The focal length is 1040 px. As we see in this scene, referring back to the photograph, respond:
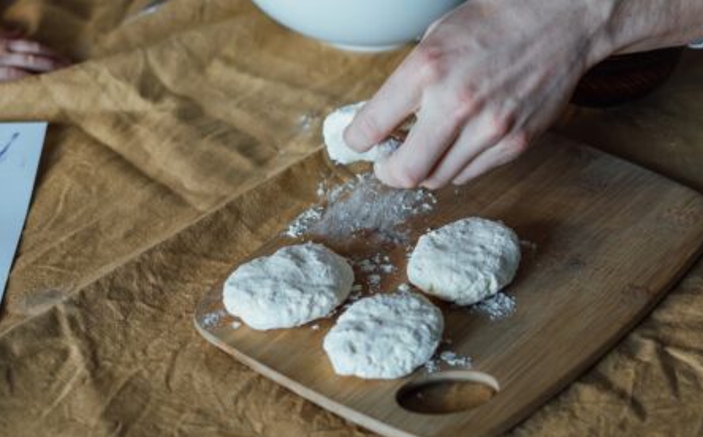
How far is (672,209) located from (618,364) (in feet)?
0.64

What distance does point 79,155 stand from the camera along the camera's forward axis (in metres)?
1.10

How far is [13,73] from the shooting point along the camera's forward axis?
1207 mm

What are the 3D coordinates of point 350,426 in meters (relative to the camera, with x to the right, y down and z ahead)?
(0.00, 0.16, 0.79)

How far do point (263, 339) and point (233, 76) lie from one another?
1.50 ft

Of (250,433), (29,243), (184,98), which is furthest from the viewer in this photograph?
(184,98)

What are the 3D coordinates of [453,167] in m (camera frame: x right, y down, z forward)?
(0.09, -0.04, 0.90)

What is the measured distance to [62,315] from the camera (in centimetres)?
90

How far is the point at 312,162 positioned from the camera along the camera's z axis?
107cm

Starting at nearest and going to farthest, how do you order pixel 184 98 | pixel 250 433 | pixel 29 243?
pixel 250 433 → pixel 29 243 → pixel 184 98

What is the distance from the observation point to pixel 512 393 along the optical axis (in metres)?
0.79

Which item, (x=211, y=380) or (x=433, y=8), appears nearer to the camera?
(x=211, y=380)

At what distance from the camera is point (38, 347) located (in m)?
0.88

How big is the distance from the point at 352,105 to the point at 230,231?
19 cm

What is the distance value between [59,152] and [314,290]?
39 centimetres

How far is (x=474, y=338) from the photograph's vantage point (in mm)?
842

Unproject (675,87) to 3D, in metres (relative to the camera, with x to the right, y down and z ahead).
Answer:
(0.36, -0.15, 1.14)

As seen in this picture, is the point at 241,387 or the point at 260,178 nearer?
the point at 241,387

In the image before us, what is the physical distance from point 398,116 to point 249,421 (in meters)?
0.28

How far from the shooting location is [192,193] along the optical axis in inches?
41.5

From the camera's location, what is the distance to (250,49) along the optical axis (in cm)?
126

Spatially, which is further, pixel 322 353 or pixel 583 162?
pixel 583 162

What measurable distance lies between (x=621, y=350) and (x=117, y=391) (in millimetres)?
400
